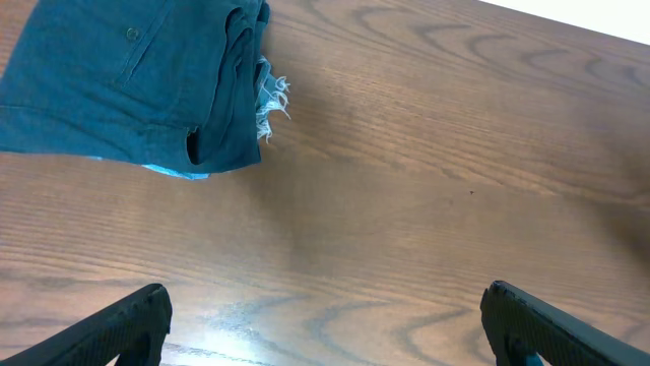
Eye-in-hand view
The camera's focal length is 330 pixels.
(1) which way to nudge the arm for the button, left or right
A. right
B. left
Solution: B
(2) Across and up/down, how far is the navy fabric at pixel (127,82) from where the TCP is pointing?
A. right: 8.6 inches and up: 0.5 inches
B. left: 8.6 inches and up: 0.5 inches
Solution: B
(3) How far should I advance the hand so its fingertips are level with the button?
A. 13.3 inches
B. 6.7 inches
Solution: A
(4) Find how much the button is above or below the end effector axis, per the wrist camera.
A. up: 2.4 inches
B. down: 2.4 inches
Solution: A
